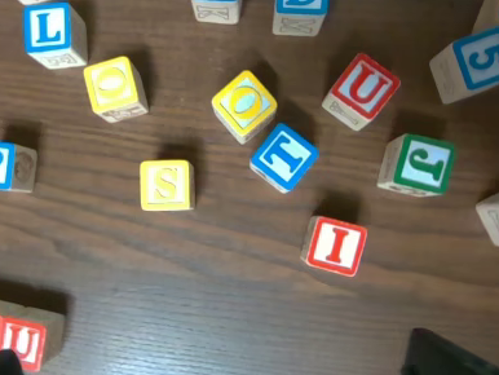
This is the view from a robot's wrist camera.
Find the true width of the block at (365, 88). In cm, please. Round it. Answer in JSON.
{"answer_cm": 3}

Please tell me the depth of the yellow-topped cube at (111, 76) as seen from the camera. In cm, please. Round it. Answer in JSON.
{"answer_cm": 26}

